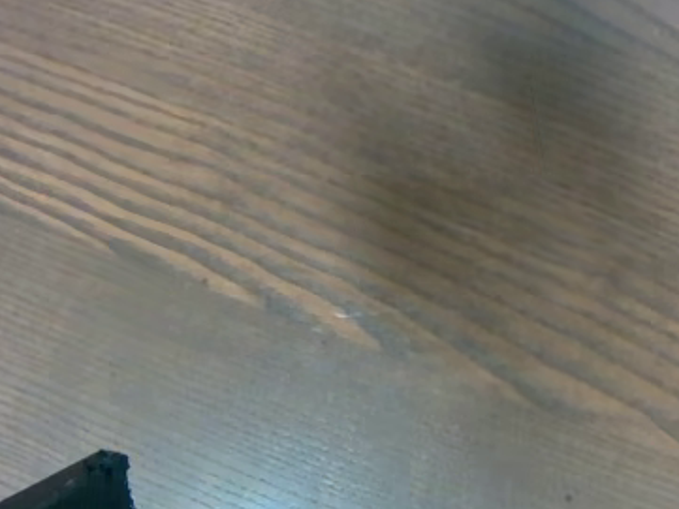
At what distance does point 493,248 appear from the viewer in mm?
293

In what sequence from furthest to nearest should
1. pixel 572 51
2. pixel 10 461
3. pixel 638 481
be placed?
pixel 572 51, pixel 10 461, pixel 638 481

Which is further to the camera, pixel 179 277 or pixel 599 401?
pixel 179 277

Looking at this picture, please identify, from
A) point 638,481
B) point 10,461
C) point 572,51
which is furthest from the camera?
point 572,51

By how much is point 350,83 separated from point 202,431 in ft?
0.604

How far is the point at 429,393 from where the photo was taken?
0.280 m

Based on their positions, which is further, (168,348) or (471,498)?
(168,348)

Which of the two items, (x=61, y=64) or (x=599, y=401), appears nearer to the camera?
(x=599, y=401)

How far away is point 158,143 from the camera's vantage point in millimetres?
316

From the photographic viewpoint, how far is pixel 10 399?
11.57 inches

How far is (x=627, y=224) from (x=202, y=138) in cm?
21.6

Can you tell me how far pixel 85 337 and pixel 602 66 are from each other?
290 mm

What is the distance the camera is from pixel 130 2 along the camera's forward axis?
0.335 m

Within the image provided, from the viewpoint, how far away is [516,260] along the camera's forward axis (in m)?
0.291

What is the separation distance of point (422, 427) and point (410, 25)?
20.5 centimetres

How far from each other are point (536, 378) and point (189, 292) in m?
0.169

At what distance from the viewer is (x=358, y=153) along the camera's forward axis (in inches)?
12.14

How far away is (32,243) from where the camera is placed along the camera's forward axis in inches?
12.18

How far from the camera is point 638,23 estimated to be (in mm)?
314

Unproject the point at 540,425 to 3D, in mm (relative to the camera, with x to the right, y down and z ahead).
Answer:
(94, 80, 273)

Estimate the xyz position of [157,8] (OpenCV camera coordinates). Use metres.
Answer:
(-0.093, -0.127, 0.333)

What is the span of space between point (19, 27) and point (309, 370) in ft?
0.758

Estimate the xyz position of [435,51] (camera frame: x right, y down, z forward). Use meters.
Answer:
(0.050, -0.106, 0.317)
